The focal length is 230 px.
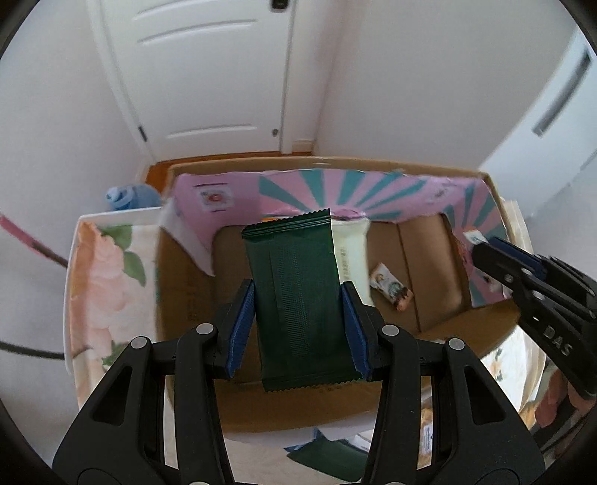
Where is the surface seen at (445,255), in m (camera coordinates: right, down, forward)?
(0.188, 0.036, 0.251)

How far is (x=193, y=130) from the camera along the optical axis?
101.1cm

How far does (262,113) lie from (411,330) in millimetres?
1080

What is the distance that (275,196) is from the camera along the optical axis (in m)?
0.19

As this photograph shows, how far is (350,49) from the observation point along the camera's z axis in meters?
0.61

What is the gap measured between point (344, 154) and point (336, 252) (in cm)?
71.2

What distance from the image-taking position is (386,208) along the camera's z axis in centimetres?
22.3

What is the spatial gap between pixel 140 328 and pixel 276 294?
0.19 meters

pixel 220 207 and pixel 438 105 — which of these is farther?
pixel 438 105

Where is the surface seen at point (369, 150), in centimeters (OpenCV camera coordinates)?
(20.5, -22.6, 62.7)

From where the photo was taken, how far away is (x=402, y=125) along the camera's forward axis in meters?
0.44

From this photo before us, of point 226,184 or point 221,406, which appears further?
point 226,184

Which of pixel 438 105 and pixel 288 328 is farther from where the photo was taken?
pixel 438 105

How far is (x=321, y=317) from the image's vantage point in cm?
10.5

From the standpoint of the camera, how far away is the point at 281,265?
11.6cm

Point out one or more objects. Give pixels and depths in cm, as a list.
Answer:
- open cardboard box (336,407): 10.3 cm
- dark green packet (297,294): 10.9 cm
- small printed wrapper (392,287): 22.6 cm
- cream packet (351,250): 18.8 cm

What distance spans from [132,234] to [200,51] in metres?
0.84

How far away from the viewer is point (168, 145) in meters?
1.06
